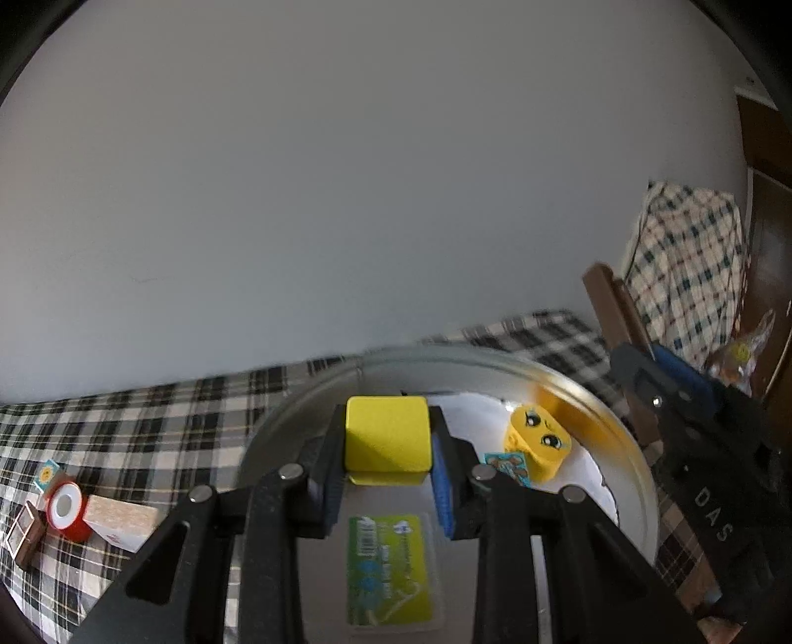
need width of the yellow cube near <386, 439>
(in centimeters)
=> 2.9 cm
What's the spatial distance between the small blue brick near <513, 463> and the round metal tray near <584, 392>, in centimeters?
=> 8.4 cm
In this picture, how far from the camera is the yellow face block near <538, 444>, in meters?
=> 0.198 m
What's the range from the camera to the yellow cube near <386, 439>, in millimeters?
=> 98 mm
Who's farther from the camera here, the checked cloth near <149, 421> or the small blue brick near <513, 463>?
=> the checked cloth
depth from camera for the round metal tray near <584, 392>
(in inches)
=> 7.9 in
